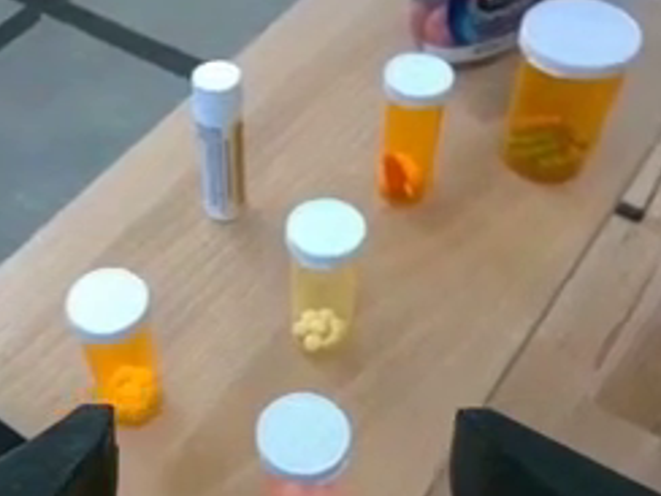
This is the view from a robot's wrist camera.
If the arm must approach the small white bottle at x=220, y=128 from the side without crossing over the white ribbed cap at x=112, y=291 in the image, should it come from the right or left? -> right
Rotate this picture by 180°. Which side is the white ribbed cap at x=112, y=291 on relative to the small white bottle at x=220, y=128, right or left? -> right
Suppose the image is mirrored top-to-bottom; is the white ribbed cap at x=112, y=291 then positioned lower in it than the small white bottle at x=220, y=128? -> no
